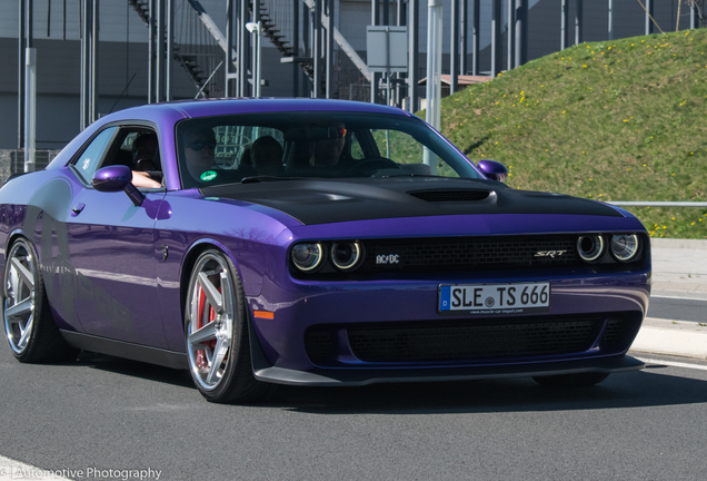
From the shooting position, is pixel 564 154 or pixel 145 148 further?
pixel 564 154

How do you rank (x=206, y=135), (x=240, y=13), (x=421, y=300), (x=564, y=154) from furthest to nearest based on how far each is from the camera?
(x=240, y=13), (x=564, y=154), (x=206, y=135), (x=421, y=300)

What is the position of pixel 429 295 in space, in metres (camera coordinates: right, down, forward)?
(0.31, 0.23, 4.70)

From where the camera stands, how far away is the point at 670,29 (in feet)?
209

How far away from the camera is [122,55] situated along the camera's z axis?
194ft

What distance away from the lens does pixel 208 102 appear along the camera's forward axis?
6.24 meters

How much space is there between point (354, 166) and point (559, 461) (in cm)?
233

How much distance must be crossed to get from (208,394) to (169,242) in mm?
749

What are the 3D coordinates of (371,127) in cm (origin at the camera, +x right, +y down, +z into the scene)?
(10, -62, 633)

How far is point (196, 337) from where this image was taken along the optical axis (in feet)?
17.2

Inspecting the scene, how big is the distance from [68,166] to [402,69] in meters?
11.7

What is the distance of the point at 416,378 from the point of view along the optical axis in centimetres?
479

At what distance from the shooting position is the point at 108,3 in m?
59.3

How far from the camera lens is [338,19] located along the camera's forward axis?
59.9 meters

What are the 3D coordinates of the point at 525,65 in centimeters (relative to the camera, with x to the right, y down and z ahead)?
(484, -493, 3231)

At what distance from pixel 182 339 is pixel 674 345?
330 centimetres

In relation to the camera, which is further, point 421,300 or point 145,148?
point 145,148

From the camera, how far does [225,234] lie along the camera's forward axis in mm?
4961

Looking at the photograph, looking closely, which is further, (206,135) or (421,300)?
(206,135)

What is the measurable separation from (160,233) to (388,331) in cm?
131

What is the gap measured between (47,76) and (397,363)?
56037 mm

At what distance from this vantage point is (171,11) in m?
40.1

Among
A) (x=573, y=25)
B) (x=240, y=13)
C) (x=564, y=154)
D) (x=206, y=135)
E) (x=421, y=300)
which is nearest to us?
(x=421, y=300)
